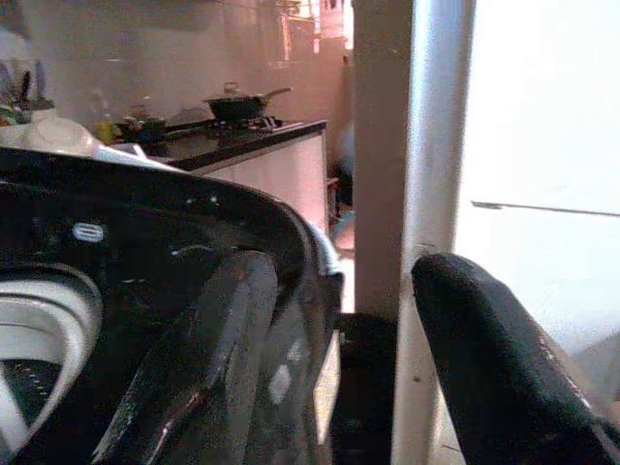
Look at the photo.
**Question:** So how far away from us is the surface at <197, 177> in this picture, in inches? Leave out the unit.
**Answer:** 13.6

**Question:** I'm trying to figure out if the surface at <192, 248> or the surface at <62, 219> is closer to the camera. Which?
**Answer:** surface at <192, 248>

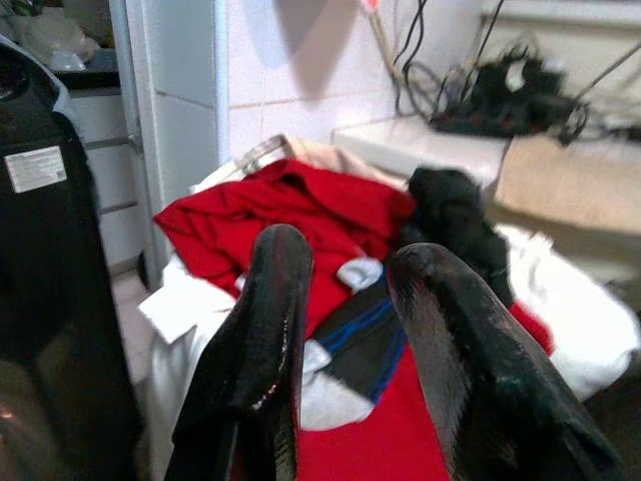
**Question:** So how far away from us is the surface at <152, 118> in this picture, in inches? Leave out the unit.
**Answer:** 22.7

**Question:** I'm trying to figure out if the surface at <535, 80> or the surface at <258, 287> is closer to the camera. Which?
**Answer:** surface at <258, 287>

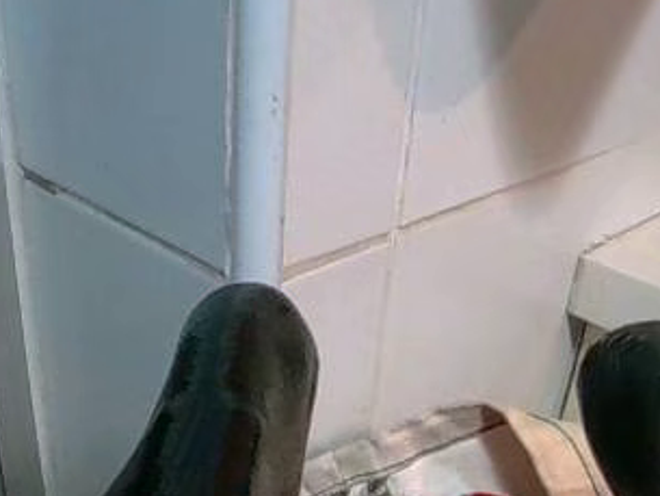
**Question:** So how far away from us is the surface at <366, 161> in this picture, in inches? Leave out the unit.
**Answer:** 11.9

**Question:** I'm trying to figure out if the surface at <438, 146> or the surface at <210, 306> is closer to the camera. Which?
**Answer:** surface at <210, 306>

